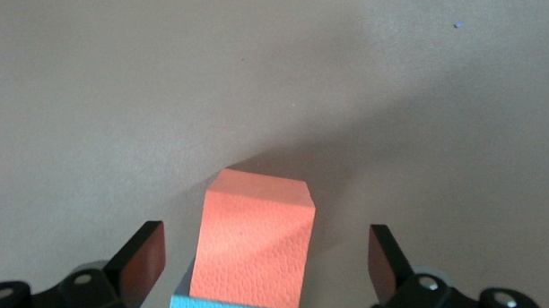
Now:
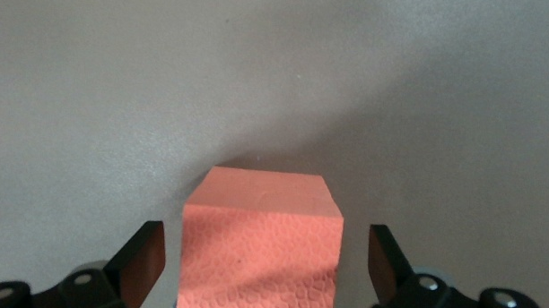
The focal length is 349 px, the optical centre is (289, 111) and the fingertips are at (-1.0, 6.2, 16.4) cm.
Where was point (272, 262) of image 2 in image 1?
[263, 235]
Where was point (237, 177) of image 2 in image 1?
[241, 177]
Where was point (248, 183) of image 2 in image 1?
[250, 181]
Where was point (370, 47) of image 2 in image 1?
[348, 87]
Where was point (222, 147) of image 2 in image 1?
[231, 154]
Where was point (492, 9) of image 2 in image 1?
[442, 65]
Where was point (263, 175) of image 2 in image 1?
[261, 177]
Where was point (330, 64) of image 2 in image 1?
[317, 97]
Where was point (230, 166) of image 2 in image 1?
[236, 169]
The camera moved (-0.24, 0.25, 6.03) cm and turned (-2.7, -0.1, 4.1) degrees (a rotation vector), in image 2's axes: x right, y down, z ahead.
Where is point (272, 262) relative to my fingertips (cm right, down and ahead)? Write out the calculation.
Same point in image 1: (263, 235)
Lens distortion: small
Corrected for the turn = (263, 235) rotated by (2.7, 0.1, -4.1) degrees = (272, 218)
Shift in y = 218 - 262 = -44 px
Pixels from centre = 218 - 111 = 107 px
Depth = (focal length * move down - pixels from centre * move ahead) / shift = (349 * 0.25 - 107 * 6.03) / (-44) = (87.25 - 645.21) / (-44) = -557.96 / (-44) = 12.7 cm
Right of the camera = (x - centre x) * depth / focal length = (272 - 289) * 12.7 / 349 = -0.6 cm
Down from the camera = (y - centre y) * depth / focal length = (262 - 111) * 12.7 / 349 = 5.5 cm
Offset = (right, down, depth) - fingertips = (-0.6, 5.5, 12.7) - (-1.0, 6.2, 16.4) = (0.4, -0.7, -3.7) cm
Between the fingers? maybe
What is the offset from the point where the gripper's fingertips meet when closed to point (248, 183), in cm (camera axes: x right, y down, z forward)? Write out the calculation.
Same point in image 1: (250, 181)
Lens distortion: small
Corrected for the turn = (250, 181) rotated by (2.7, 0.1, -4.1) degrees = (255, 167)
Shift in y = 167 - 183 = -16 px
Pixels from centre = 167 - 111 = 56 px
Depth = (focal length * move down - pixels from centre * move ahead) / shift = (349 * 0.25 - 56 * 6.03) / (-16) = (87.25 - 337.68) / (-16) = -250.43 / (-16) = 15.7 cm
Right of the camera = (x - centre x) * depth / focal length = (248 - 289) * 15.7 / 349 = -1.8 cm
Down from the camera = (y - centre y) * depth / focal length = (183 - 111) * 15.7 / 349 = 3.2 cm
Offset = (right, down, depth) - fingertips = (-1.8, 3.2, 15.7) - (-1.0, 6.2, 16.4) = (-0.8, -3.0, -0.7) cm
Between the fingers? no
